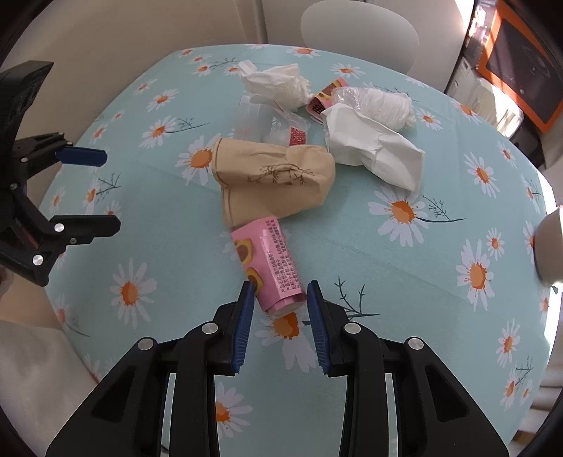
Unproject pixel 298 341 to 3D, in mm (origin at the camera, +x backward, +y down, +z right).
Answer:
(-142, 77, 16)

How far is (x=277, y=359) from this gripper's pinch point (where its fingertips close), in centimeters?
5.5

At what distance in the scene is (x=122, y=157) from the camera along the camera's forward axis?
235 mm

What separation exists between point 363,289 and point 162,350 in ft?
0.451

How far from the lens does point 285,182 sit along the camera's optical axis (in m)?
0.143

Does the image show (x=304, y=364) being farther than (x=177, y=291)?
No

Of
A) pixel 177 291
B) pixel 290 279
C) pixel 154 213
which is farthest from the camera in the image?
pixel 154 213

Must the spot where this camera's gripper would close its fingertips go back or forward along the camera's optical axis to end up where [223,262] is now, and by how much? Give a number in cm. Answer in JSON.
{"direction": "forward", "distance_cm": 3.9}

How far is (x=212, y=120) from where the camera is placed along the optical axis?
23.1 centimetres

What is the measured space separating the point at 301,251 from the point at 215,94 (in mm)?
255

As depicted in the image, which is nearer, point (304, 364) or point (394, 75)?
point (304, 364)

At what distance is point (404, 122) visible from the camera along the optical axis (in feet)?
0.572

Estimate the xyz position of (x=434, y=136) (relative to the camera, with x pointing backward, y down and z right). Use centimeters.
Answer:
(-19.3, -12.1, 19.5)

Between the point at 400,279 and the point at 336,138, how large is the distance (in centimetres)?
11.9

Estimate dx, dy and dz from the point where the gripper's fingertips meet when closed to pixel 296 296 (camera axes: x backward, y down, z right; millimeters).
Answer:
(10, -1, 10)

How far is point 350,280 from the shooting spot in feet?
0.503

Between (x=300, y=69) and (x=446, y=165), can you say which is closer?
(x=446, y=165)

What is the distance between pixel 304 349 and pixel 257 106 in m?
0.193

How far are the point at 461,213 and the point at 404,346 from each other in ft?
0.587

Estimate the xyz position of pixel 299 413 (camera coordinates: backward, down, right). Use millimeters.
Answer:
(-121, 135, 17)

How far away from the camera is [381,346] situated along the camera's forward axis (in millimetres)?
64

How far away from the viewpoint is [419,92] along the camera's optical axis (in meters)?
0.225

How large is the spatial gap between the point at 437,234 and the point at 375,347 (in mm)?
148

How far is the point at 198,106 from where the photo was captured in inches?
9.76

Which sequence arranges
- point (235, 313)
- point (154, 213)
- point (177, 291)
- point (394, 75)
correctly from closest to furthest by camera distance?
point (235, 313), point (177, 291), point (154, 213), point (394, 75)

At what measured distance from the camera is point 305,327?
145 mm

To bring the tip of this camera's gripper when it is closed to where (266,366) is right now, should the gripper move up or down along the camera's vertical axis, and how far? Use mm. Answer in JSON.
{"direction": "down", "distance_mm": 61}
